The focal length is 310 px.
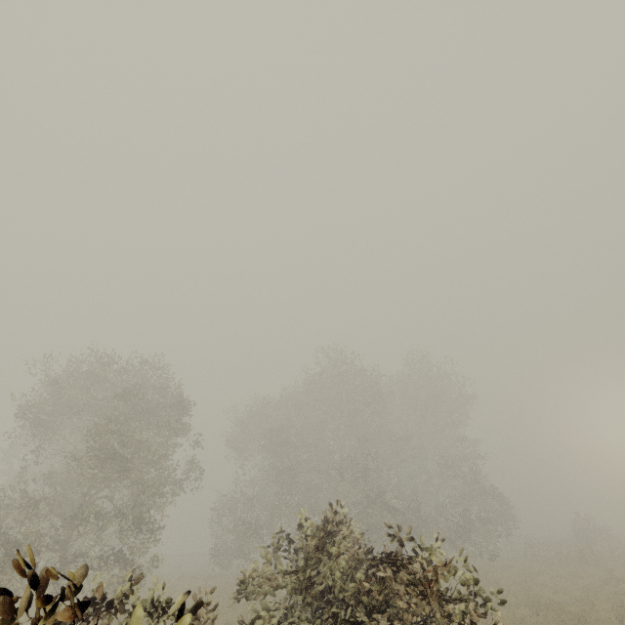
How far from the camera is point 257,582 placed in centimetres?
589

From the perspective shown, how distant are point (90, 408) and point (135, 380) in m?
2.42

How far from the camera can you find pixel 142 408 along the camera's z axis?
15250mm

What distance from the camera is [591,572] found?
19344 millimetres

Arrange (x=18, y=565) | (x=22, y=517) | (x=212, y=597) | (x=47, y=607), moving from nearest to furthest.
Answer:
(x=47, y=607), (x=18, y=565), (x=22, y=517), (x=212, y=597)

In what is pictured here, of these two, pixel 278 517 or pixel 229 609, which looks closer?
pixel 229 609

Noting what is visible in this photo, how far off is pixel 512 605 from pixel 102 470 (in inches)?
747

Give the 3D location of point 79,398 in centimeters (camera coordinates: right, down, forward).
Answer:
(-1184, 439, 1589)

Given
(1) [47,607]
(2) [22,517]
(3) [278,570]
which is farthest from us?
(2) [22,517]

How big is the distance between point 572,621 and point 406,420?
2254 cm

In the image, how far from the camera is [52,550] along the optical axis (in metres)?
13.6

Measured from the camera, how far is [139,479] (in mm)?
15789

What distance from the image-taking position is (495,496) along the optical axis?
989 inches

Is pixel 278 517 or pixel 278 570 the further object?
pixel 278 517

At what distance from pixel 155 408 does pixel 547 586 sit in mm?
21992

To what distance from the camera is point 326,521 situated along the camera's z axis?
722cm

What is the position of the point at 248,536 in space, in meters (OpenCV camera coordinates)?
(-4.43, 15.53, 21.66)

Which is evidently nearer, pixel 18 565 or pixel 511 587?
pixel 18 565

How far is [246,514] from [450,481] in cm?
1692

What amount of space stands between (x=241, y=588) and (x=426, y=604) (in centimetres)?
382

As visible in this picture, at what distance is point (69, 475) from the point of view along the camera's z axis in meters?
13.6

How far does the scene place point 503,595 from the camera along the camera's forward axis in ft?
48.5
